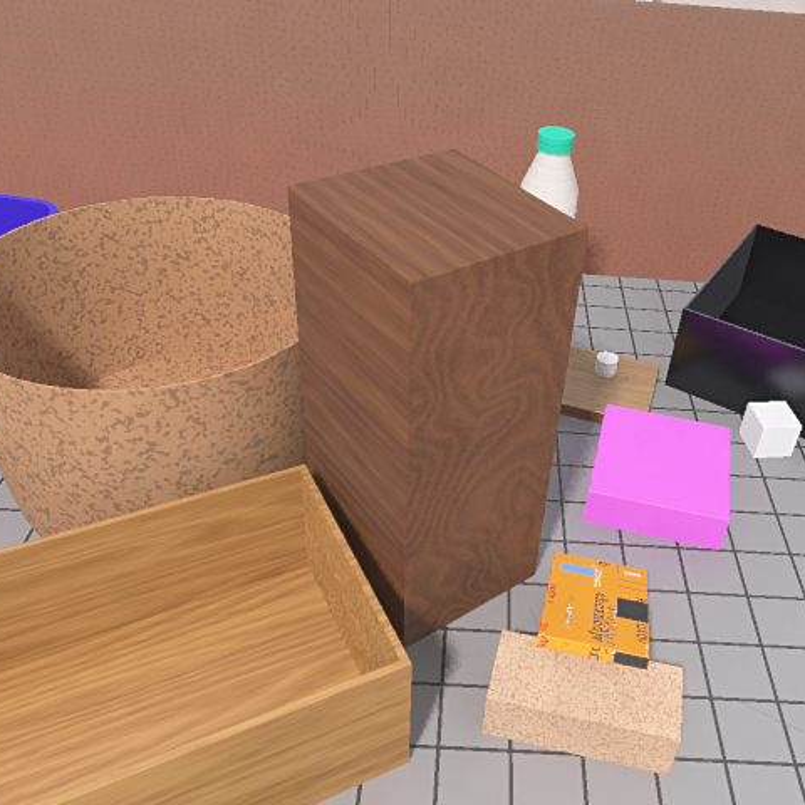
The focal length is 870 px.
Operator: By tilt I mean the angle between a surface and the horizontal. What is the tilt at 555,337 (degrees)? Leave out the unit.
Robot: 90
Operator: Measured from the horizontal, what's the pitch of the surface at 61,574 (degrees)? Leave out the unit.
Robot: 90
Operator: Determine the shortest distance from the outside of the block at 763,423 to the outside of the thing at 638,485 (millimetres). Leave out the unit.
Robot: 25
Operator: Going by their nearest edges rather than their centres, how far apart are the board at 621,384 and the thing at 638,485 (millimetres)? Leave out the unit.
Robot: 9
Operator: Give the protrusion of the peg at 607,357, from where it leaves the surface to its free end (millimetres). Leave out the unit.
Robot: 13
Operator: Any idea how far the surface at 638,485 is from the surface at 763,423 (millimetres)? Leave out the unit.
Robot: 127
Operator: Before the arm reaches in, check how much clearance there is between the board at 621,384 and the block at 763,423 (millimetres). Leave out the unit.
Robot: 71
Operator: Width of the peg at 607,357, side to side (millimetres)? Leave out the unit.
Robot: 17
